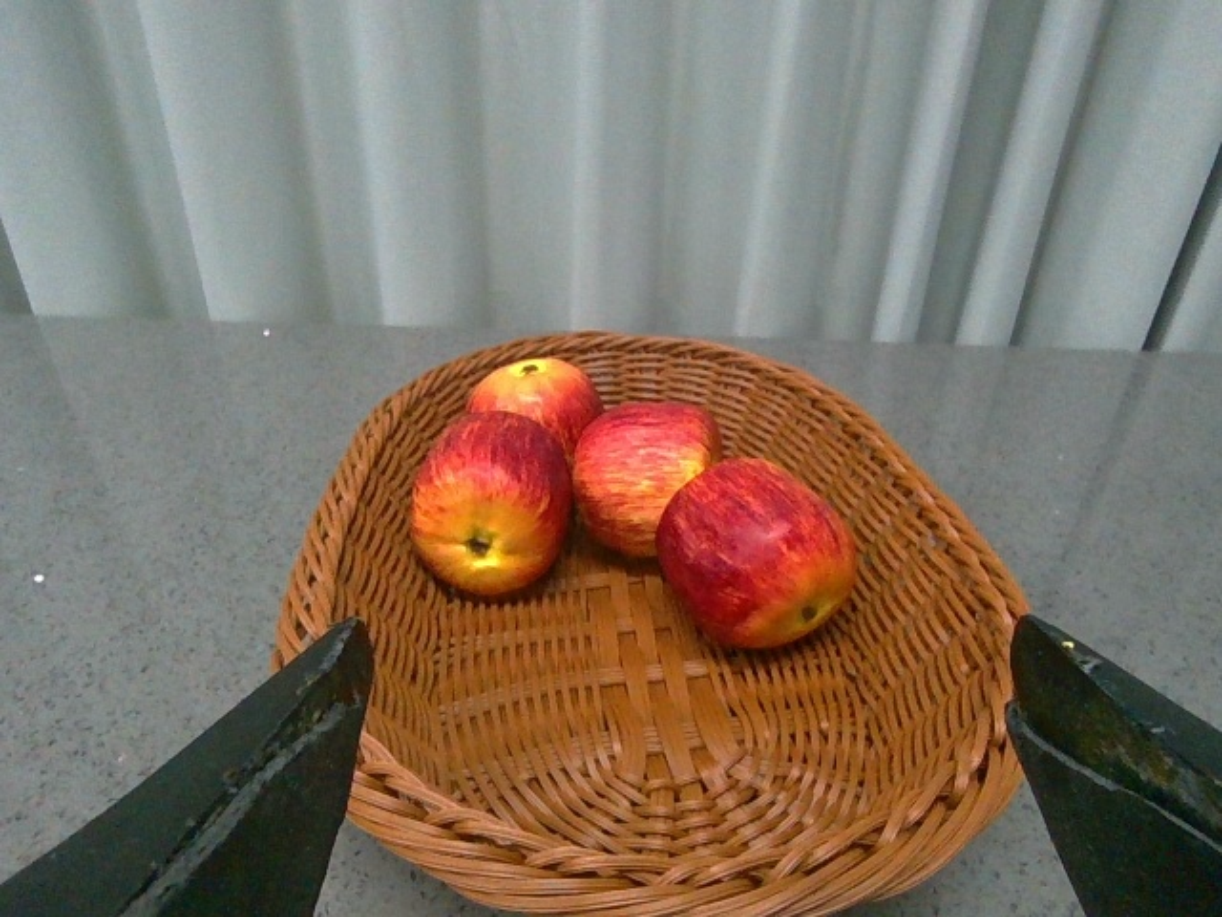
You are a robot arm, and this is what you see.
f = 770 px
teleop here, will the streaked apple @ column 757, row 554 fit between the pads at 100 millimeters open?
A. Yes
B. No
A

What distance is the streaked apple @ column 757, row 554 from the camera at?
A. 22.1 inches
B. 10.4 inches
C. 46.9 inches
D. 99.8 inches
B

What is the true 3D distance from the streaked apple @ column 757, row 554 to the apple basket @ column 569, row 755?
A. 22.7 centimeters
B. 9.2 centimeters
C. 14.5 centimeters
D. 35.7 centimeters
B

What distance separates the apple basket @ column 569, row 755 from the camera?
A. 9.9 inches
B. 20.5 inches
A

